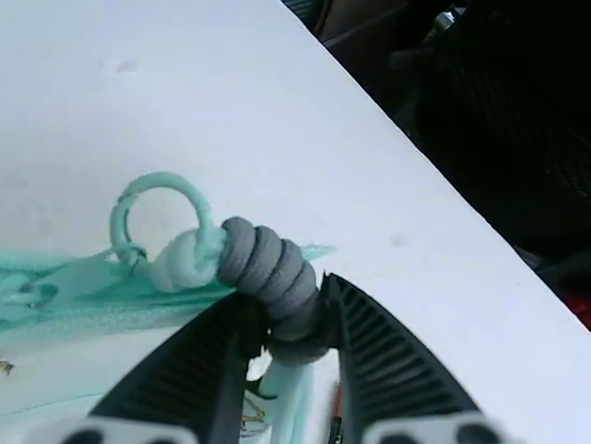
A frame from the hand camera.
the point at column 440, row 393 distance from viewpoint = 9.1 cm
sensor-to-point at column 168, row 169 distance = 37.1 cm
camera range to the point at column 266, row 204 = 38.7 cm
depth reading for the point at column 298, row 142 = 42.5 cm
